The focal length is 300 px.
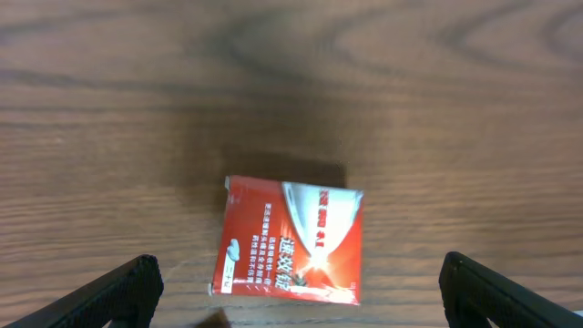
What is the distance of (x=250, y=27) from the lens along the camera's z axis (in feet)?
0.782

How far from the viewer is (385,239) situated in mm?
217

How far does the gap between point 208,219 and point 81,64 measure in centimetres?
15.3

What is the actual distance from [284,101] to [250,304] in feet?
0.488

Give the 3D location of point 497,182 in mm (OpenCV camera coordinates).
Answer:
(162, 14, 232)

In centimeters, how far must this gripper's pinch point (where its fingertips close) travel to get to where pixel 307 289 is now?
8.7

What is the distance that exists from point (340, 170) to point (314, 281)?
3.31 inches

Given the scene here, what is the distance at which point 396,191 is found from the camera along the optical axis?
0.735ft

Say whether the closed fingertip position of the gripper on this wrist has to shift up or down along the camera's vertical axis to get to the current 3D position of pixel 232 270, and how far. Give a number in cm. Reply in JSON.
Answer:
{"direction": "down", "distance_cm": 2.7}

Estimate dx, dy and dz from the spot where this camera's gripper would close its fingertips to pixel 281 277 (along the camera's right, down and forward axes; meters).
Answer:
(-0.006, 0.032, 0.076)

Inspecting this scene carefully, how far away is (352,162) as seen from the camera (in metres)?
0.225

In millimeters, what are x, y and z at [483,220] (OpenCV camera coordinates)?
(146, 43, 226)

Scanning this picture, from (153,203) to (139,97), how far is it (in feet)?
0.264

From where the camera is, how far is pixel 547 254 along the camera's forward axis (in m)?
0.225

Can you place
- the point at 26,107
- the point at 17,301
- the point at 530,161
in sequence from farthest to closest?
the point at 530,161 → the point at 26,107 → the point at 17,301

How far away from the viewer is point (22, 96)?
0.214m

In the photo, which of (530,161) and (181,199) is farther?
(530,161)

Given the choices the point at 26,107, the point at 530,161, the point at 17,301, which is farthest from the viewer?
the point at 530,161

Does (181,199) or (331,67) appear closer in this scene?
(181,199)

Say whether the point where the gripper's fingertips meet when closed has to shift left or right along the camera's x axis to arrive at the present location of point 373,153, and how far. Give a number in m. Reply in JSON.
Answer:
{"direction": "right", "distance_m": 0.063}

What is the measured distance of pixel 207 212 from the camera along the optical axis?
21.0cm

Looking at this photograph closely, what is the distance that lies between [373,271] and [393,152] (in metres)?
0.090

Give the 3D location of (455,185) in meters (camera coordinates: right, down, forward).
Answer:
(0.126, 0.016, 0.229)

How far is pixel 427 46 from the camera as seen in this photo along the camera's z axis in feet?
0.818

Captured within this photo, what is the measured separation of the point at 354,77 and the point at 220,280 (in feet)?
0.583

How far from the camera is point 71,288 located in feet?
0.635
